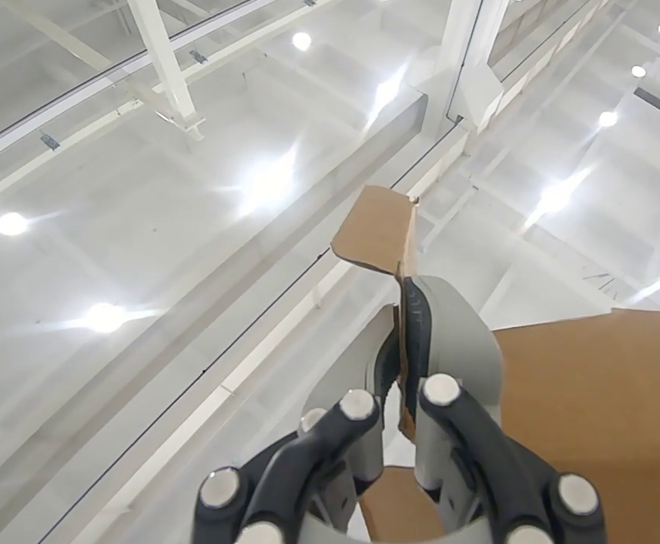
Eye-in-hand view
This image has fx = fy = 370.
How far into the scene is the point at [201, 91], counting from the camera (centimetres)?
470.8
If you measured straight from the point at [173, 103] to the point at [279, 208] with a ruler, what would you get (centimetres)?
139.3
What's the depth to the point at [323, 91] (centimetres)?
474.7
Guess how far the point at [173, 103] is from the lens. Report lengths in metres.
3.862
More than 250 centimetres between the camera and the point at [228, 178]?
yes
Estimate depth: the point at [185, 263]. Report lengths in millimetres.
4084
